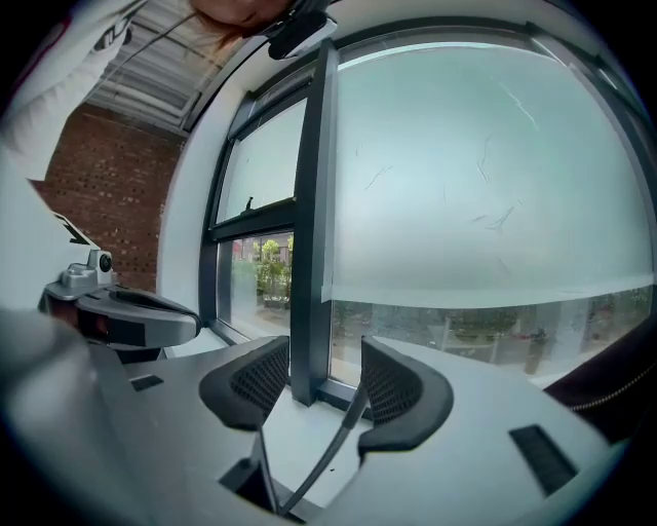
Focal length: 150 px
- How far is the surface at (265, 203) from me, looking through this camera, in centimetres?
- Roughly 64.9 centimetres.
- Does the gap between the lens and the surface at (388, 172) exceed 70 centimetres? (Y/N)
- N.
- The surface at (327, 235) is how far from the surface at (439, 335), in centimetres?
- 45.8 centimetres
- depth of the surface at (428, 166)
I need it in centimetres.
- 37.6 centimetres, roughly.
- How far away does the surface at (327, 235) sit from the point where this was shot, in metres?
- The surface at (327, 235) sits about 0.506 metres away.
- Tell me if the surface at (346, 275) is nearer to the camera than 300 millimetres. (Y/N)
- N.
